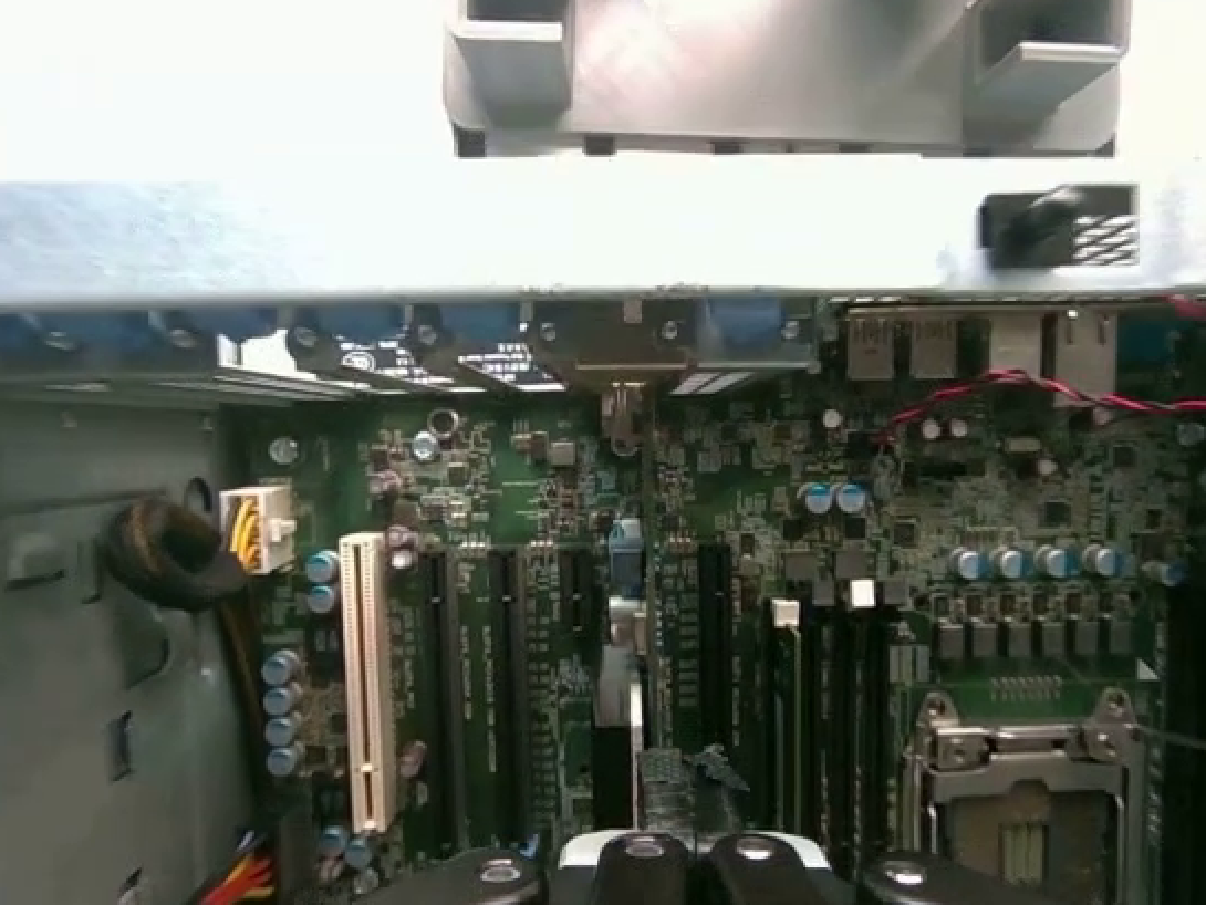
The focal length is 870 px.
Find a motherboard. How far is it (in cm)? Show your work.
Location: (848, 591)
Edge pixels: (258, 586), (1167, 619)
Size in the image = √((1167 − 258)² + (619 − 586)²) = 910 px
True size ≈ 27.5 cm
Depth = focal length × true size / size in the image = 870 × 27.5 / 910 = 26.3 cm
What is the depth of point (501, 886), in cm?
9.7
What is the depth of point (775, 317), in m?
0.137
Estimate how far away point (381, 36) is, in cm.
26.4
